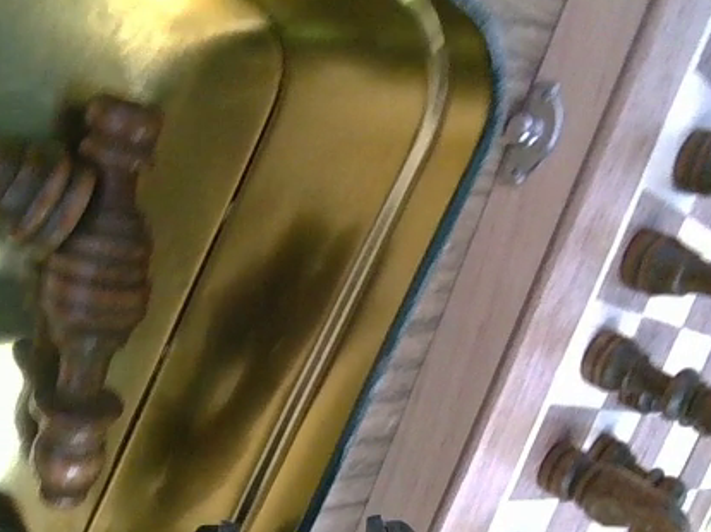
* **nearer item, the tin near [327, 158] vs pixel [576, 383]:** The tin near [327, 158].
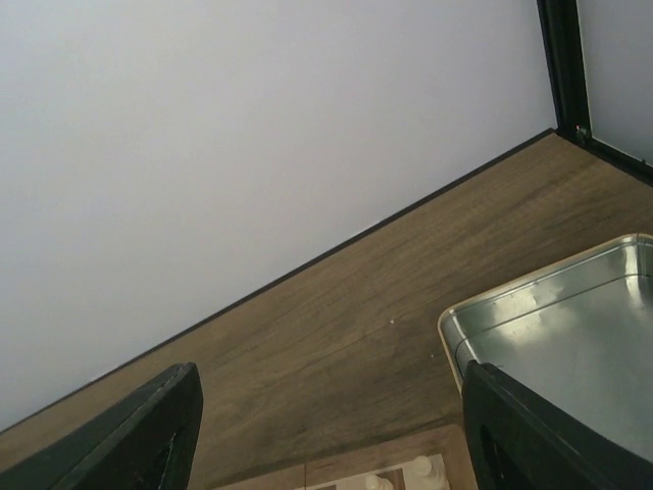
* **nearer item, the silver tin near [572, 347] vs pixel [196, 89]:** The silver tin near [572, 347].
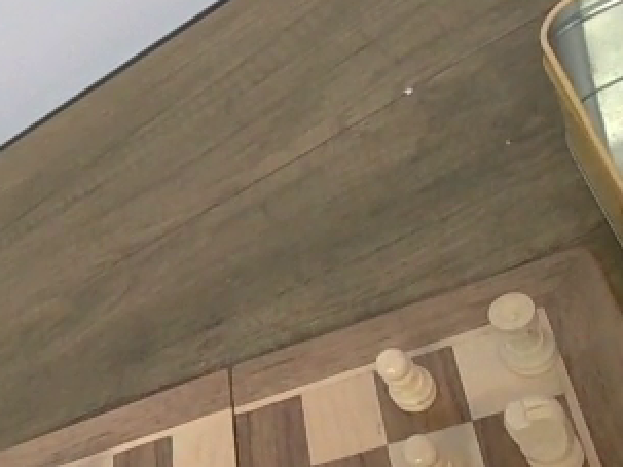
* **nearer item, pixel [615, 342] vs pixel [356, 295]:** Pixel [615, 342].
